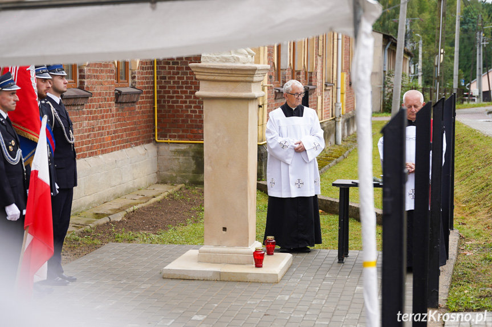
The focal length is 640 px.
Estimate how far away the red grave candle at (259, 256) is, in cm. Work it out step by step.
Edge pixels: (258, 247), (258, 267)
True size ≈ 21.9 cm
Size in pixels = 267 - 247 = 20 px
Distance = focal length * true size / size in pixels = 640 * 21.9 / 20 = 700.8 cm
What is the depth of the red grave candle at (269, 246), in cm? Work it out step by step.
Edge pixels: (270, 235), (270, 255)
True size ≈ 22.1 cm
Size in pixels = 255 - 235 = 20 px
Distance = focal length * true size / size in pixels = 640 * 22.1 / 20 = 707.2 cm
